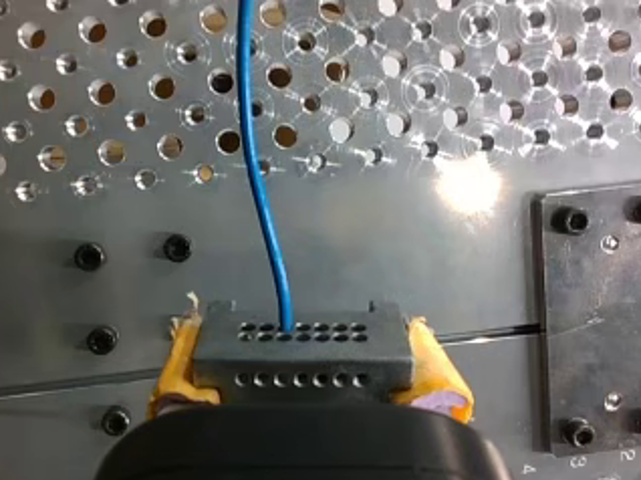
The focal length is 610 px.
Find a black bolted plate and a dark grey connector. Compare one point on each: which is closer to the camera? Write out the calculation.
Black bolted plate: pixel (607, 311), depth ~ 22.4 cm
Dark grey connector: pixel (307, 337), depth ~ 12.0 cm
Depths: 12.0 < 22.4
Closer to the camera: dark grey connector
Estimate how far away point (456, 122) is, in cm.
21.4
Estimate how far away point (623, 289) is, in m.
0.223
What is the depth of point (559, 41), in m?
0.212
